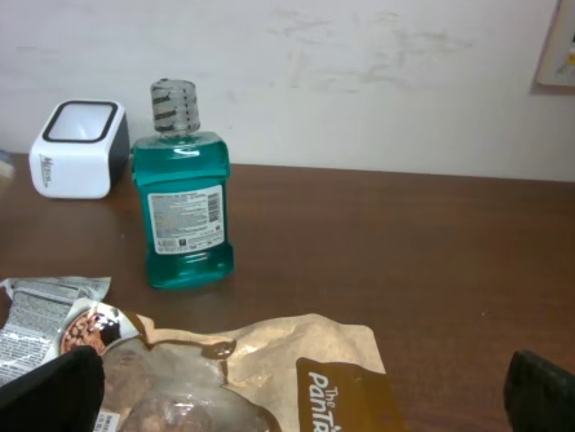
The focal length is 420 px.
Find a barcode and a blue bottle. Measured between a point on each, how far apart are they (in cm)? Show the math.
Barcode: pixel (212, 197), depth: about 34.4 cm
Blue bottle: pixel (181, 157), depth: about 31.6 cm
Difference across the image: about 3.4 cm
Depth difference = 34.4 - 31.6 = 2.8 cm
Total distance = sqrt(difference across the image^2 + depth difference^2) = sqrt(3.4^2 + 2.8^2) = 4.4 cm
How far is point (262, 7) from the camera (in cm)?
53.2
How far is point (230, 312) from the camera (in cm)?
35.2
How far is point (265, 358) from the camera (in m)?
0.267
